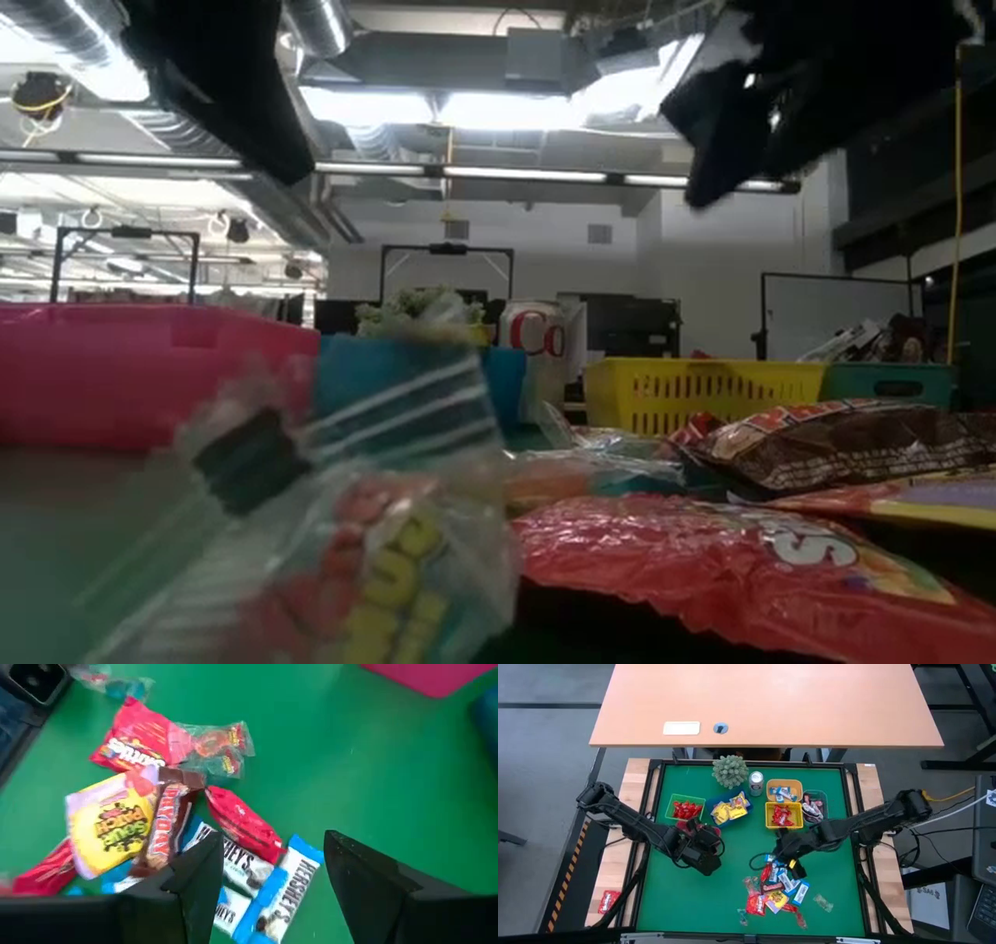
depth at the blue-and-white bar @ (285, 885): 8.0 inches
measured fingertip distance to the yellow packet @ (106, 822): 6.3 inches
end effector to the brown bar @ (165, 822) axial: 3.3 inches
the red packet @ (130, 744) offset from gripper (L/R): left 4.7 inches
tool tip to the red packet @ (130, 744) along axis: 5.6 inches
